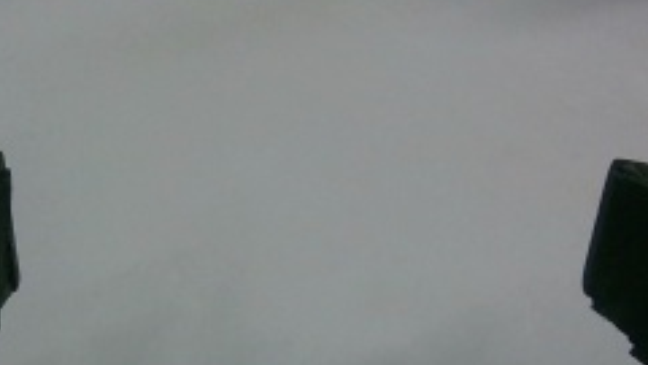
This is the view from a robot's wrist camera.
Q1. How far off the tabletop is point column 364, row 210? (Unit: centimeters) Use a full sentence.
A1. Point column 364, row 210 is 0.0 cm above the tabletop.

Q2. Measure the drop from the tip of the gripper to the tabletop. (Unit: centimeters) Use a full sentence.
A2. To bring its tips level with the tabletop, the hand must descend 8.1 cm.

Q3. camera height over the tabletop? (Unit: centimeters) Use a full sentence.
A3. The lens's height over the tabletop is 16.1 cm.

